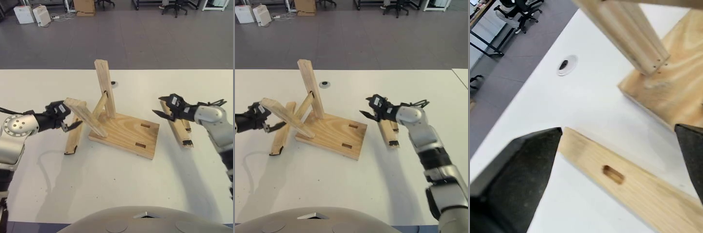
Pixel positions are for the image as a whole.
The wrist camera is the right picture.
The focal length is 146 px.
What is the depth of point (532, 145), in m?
0.067
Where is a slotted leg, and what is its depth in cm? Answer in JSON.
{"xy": [633, 186], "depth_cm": 15.5}
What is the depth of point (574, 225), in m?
0.181
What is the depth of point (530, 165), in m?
0.065
